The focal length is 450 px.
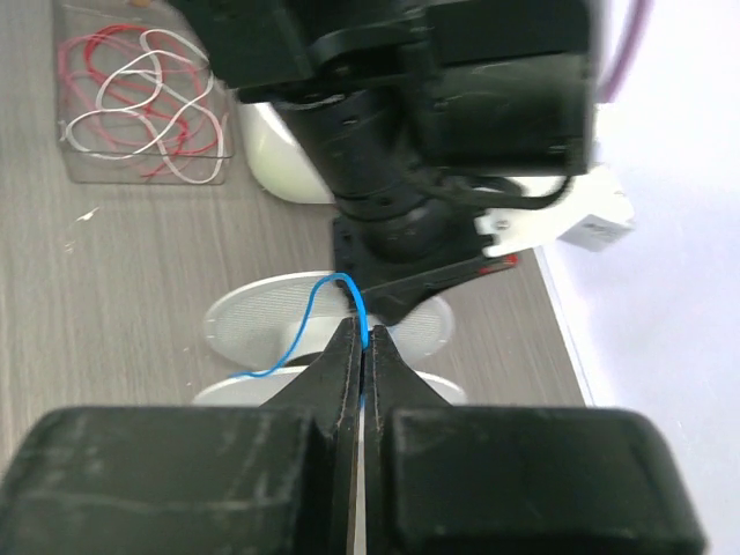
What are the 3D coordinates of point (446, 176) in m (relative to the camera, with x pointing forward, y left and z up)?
(0.163, -0.027, 0.036)

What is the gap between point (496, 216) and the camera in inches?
9.04

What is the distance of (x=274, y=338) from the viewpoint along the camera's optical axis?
32.8cm

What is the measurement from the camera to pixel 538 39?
0.402ft

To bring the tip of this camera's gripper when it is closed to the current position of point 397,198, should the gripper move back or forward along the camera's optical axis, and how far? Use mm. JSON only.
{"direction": "forward", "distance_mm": 47}

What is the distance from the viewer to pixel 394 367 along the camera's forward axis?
10.2 cm

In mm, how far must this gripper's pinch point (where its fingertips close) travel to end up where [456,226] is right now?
104

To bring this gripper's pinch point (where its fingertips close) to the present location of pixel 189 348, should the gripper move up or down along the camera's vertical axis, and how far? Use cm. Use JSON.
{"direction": "down", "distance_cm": 5.4}

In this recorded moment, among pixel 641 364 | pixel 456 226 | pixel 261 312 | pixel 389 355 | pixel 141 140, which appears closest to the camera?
pixel 389 355

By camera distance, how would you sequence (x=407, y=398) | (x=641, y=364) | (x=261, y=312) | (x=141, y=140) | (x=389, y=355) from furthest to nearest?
1. (x=641, y=364)
2. (x=141, y=140)
3. (x=261, y=312)
4. (x=389, y=355)
5. (x=407, y=398)

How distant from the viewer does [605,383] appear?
2.217 ft

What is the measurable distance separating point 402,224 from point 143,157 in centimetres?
40.3

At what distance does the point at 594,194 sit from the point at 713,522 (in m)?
0.59

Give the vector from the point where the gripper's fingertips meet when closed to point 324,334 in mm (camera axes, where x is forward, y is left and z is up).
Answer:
(163, 30, -22)

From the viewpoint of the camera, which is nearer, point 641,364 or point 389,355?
point 389,355

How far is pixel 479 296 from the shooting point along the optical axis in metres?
0.64

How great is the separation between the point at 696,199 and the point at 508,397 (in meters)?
0.34

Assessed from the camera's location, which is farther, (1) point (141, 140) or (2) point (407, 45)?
(1) point (141, 140)

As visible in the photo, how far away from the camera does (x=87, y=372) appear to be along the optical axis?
0.41 metres

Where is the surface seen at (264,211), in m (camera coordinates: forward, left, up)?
(0.539, 0.128, 0.079)

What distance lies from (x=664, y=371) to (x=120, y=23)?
0.81 metres

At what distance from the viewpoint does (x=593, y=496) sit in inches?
1.22

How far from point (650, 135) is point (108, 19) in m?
0.69

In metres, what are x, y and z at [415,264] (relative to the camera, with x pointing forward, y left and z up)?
(0.235, -0.023, 0.007)

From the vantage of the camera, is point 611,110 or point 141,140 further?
point 611,110

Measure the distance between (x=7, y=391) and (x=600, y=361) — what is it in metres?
0.72

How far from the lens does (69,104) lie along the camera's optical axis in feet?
1.57
